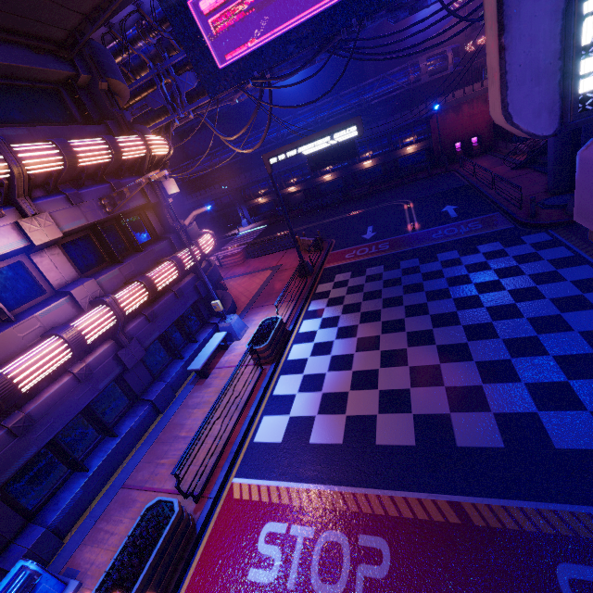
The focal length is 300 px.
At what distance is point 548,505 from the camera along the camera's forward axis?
5371 millimetres

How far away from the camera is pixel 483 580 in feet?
15.9

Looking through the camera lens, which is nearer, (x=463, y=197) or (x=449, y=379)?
(x=449, y=379)

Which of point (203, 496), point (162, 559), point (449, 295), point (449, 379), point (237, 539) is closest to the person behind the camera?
point (162, 559)

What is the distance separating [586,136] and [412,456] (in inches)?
592

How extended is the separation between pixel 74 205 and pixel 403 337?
12034mm

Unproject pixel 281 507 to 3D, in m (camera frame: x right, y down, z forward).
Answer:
(-0.36, 4.95, 6.96)

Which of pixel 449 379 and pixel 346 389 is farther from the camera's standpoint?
pixel 346 389

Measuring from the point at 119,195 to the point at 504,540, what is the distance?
14.6 m

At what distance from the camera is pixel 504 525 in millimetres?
5332

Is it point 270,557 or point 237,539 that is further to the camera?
point 237,539

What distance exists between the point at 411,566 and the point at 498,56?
7.19m

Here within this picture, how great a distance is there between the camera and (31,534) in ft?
24.5

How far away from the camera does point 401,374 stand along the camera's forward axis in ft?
30.2

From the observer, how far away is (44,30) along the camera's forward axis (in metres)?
9.20

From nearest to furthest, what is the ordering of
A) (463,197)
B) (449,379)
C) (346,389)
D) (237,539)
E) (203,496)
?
(237,539) → (203,496) → (449,379) → (346,389) → (463,197)

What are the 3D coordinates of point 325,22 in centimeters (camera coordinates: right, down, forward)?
(128, -1203, 1303)

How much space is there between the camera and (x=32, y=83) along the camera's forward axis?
9688 mm

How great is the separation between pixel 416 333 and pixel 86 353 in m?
11.1

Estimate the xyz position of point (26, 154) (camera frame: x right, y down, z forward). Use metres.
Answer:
(-7.23, -3.81, 7.94)

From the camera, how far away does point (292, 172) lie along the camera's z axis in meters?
39.1

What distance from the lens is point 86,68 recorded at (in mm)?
10812

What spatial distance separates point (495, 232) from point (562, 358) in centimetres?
965
